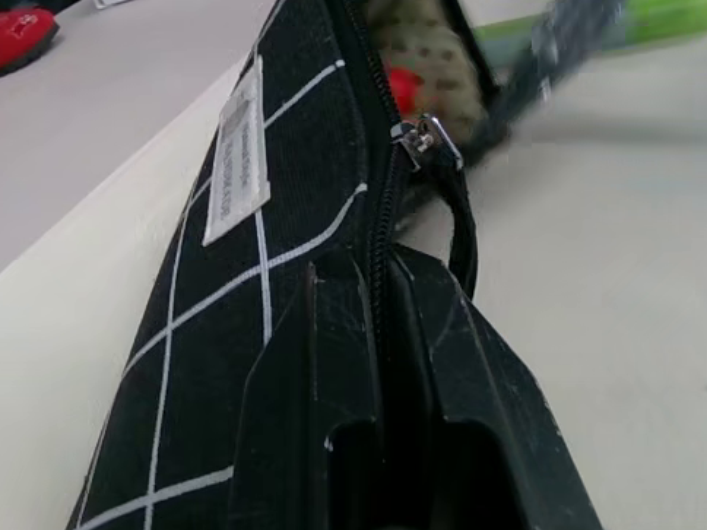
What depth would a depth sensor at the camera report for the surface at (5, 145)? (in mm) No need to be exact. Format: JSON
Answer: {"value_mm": 398}
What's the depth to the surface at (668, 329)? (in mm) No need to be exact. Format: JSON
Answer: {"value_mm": 156}
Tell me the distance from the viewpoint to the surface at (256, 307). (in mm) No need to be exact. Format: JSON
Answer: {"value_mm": 118}
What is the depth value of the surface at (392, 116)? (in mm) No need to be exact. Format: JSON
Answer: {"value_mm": 117}
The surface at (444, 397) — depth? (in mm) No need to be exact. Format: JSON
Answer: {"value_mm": 64}
